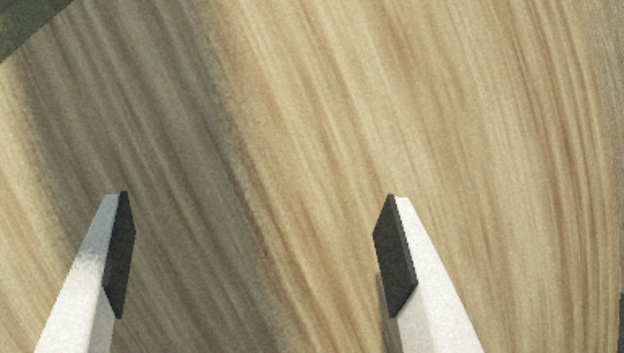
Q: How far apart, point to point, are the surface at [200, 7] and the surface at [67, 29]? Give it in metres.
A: 0.039
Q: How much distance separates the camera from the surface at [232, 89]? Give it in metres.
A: 0.121
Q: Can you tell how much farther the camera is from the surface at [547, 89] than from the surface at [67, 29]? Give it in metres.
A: 0.025
